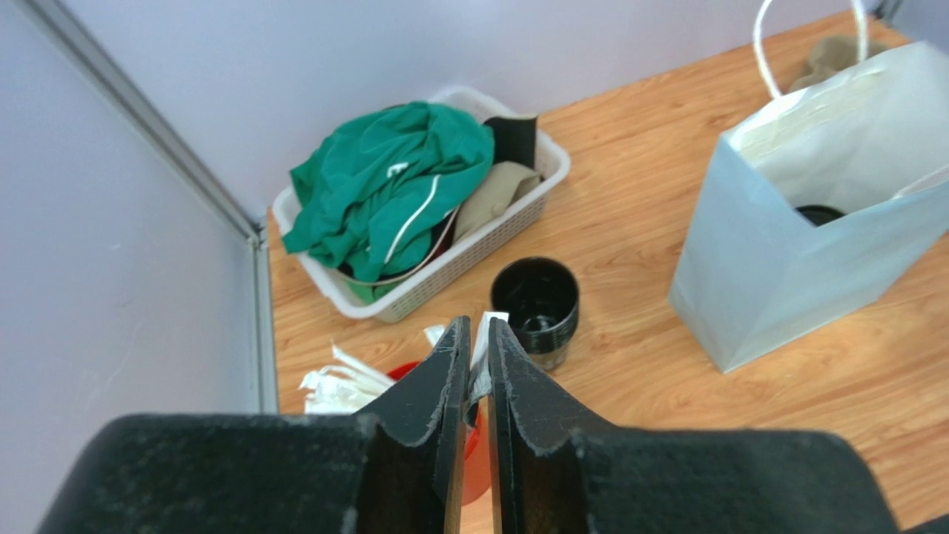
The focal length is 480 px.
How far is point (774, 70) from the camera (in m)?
0.803
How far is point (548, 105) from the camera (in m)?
0.828
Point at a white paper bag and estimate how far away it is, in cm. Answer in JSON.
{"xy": [841, 147], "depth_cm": 49.2}
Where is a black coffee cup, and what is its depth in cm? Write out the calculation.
Pixel: (535, 290)
Edge pixels: (511, 263), (569, 339)
Span in pixels = √((569 - 511)² + (339 - 263)²) = 96 px
True span ≈ 9.8 cm
Depth = focal length · true span / span in pixels = 480 · 9.8 / 96 = 49.0 cm
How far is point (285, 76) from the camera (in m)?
0.654
